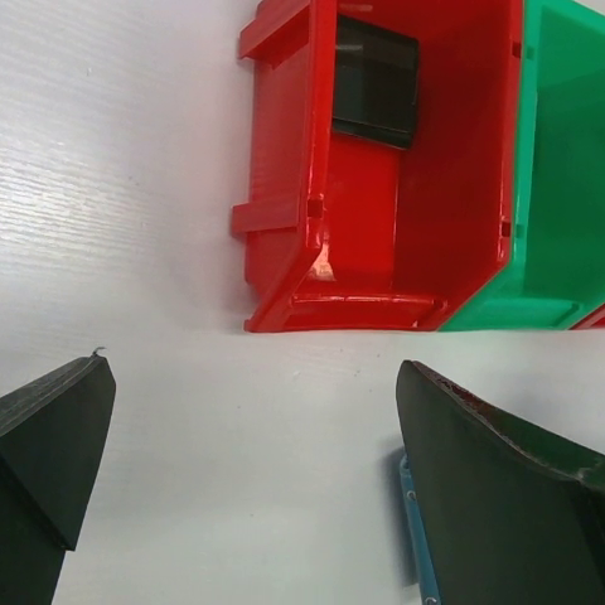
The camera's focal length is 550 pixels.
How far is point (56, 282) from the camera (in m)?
0.247
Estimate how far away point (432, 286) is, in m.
0.308
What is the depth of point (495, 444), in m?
0.086
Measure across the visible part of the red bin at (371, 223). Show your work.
Physical span ≈ 12.9 cm
Edge pixels: (251, 165), (512, 165)
Span in pixels = 512 - 251 = 261 px
